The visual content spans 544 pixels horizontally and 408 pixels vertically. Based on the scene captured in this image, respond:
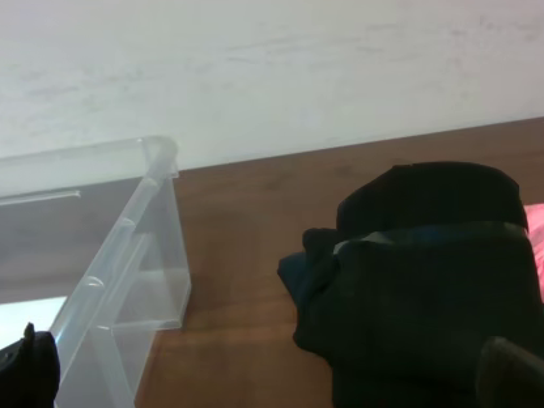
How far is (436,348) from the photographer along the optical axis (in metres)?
0.194

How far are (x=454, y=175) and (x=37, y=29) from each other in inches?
20.60

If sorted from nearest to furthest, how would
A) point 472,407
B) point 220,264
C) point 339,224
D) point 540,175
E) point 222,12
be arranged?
1. point 472,407
2. point 339,224
3. point 220,264
4. point 540,175
5. point 222,12

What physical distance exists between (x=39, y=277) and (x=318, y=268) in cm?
29.4

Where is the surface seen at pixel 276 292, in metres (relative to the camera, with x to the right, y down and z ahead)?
(0.004, 0.077, 0.368)

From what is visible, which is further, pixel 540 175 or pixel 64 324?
pixel 540 175

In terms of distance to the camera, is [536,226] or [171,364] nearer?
[536,226]

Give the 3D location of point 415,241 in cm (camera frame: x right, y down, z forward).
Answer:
(8.3, 2.2, 24.6)

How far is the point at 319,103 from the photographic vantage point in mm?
588

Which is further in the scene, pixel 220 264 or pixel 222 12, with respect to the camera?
pixel 222 12

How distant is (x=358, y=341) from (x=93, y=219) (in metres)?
0.272

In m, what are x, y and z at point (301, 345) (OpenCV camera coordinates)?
(0.015, 0.074, 0.219)

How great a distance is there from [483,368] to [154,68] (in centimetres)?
54.9

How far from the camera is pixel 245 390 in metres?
0.286

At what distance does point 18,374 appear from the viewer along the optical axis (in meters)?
0.079

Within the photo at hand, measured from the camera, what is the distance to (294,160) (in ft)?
1.961

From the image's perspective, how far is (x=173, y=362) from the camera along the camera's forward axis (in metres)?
0.315

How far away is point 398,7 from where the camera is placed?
1.754 feet

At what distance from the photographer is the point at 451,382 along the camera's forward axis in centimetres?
19.2

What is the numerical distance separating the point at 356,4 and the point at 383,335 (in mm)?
455

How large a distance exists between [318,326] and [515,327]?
92mm

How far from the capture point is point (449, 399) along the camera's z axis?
0.201m

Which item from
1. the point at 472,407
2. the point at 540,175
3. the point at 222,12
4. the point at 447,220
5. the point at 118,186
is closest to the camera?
the point at 472,407
